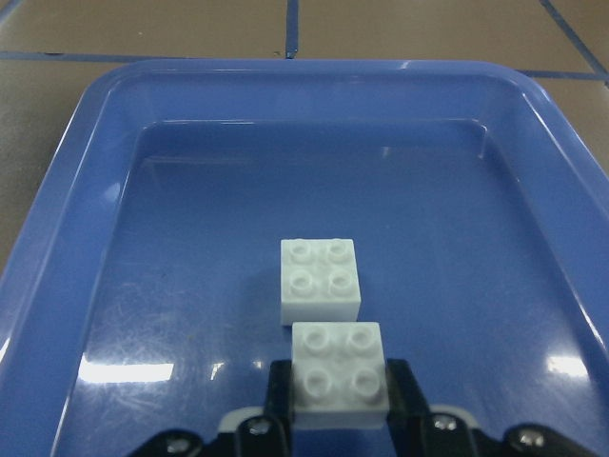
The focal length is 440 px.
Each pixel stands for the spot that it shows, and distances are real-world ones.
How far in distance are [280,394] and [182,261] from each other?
99 millimetres

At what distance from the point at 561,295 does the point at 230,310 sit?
0.497 feet

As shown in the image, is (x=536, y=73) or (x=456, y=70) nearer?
(x=456, y=70)

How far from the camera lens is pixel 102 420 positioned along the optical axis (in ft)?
0.529

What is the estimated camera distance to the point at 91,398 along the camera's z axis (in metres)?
0.166

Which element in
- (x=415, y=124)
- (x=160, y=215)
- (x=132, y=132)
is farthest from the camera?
(x=415, y=124)

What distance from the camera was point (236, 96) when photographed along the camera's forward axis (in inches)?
10.60

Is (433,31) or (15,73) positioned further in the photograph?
(433,31)

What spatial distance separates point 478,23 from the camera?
388 mm

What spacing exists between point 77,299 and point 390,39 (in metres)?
0.303

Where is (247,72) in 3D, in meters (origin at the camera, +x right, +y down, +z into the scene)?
(-0.037, -0.091, 0.261)

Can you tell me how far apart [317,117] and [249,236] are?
0.103 meters

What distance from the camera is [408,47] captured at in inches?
13.97

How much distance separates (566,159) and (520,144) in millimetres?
37

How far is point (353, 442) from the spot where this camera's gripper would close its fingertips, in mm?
20

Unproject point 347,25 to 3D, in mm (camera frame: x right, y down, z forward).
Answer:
(32, -171, 376)

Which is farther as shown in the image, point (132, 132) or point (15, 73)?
point (15, 73)

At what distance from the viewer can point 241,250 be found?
0.702ft

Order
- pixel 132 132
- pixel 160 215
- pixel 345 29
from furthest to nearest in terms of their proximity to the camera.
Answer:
pixel 345 29 → pixel 132 132 → pixel 160 215

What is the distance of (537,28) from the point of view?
386mm

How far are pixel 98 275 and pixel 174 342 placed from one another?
0.052 m

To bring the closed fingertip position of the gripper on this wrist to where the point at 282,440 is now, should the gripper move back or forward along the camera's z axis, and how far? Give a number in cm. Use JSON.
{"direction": "back", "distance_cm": 5.3}

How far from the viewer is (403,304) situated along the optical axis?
0.649 feet

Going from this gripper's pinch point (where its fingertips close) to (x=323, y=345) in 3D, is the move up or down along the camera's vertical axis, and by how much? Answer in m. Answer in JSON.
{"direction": "up", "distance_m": 0.019}

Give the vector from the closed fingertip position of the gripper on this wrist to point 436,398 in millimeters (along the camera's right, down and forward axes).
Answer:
(38, 7, 11)

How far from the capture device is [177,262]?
0.683 feet

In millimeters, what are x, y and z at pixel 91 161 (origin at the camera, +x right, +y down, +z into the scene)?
(-109, -32, 220)
